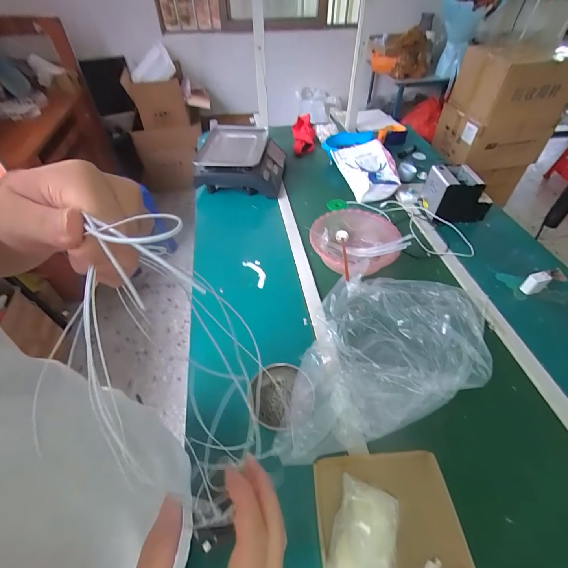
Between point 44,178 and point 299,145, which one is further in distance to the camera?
point 299,145

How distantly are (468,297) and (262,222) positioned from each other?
0.74 meters

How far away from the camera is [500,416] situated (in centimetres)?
64.2

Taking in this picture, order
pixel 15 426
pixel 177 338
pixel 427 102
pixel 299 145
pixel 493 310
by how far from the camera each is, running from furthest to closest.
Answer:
1. pixel 427 102
2. pixel 177 338
3. pixel 299 145
4. pixel 493 310
5. pixel 15 426

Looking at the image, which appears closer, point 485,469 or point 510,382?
point 485,469

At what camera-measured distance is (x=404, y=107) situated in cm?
237.2

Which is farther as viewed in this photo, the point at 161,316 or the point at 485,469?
the point at 161,316

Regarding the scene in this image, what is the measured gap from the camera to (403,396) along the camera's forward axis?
61.8 cm

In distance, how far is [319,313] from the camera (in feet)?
2.45

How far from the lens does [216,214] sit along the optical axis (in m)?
1.27

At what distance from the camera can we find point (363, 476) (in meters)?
0.56

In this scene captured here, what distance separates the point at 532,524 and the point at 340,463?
32.8 centimetres

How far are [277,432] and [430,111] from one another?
2.69 metres

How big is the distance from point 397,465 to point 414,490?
0.140ft

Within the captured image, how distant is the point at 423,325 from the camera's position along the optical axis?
2.547 feet

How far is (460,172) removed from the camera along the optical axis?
1.04 meters

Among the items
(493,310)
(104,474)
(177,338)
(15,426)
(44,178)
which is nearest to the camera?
(44,178)

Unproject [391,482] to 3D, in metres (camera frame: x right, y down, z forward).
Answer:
(0.193, 0.355, 0.552)

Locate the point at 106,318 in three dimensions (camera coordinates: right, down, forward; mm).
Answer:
(-1052, 206, 1826)

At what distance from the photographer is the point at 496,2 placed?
1887 mm

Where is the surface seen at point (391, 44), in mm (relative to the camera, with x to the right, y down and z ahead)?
(775, -1728, 2222)

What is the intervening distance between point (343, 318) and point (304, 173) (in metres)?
0.84

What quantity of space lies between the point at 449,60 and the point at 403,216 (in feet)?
5.94
